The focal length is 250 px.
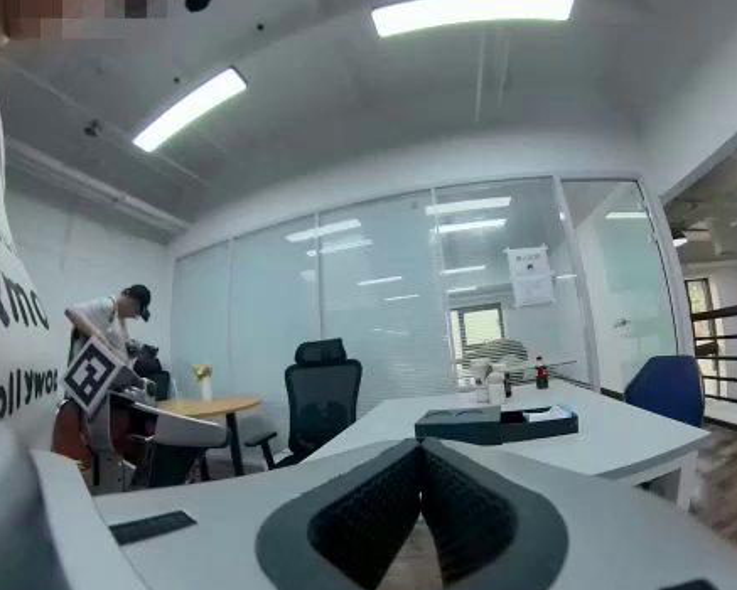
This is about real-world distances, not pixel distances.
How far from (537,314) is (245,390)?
8.689 ft

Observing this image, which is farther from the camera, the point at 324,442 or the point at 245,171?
the point at 245,171

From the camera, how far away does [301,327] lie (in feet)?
7.31

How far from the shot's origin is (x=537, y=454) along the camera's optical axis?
0.41 metres

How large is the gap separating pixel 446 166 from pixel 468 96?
98.5 cm

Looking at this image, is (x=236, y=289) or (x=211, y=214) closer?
(x=236, y=289)

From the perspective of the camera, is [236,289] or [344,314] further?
[236,289]

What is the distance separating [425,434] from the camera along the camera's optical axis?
24.41 inches

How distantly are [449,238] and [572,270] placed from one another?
1.03m

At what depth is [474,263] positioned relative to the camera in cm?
184.2

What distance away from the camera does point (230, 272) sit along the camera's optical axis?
8.720 ft

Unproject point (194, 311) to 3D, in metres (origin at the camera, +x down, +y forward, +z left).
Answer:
(0.156, 2.755, 2.001)

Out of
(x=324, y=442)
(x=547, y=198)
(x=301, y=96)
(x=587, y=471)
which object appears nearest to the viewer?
(x=587, y=471)

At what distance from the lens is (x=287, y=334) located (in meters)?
2.26

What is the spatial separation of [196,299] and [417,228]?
2.56 meters

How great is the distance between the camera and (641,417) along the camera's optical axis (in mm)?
379

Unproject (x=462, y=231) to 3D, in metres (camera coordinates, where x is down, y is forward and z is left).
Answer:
(-0.521, 1.925, -0.744)

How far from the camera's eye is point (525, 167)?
6.119 ft

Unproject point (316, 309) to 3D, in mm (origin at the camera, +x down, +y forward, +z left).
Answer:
(121, 2212, 450)

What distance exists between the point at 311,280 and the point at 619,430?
225.2 cm

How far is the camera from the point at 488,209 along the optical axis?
6.224 ft

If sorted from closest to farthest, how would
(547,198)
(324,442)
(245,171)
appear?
(324,442) < (547,198) < (245,171)

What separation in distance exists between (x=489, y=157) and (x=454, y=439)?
232.7 cm
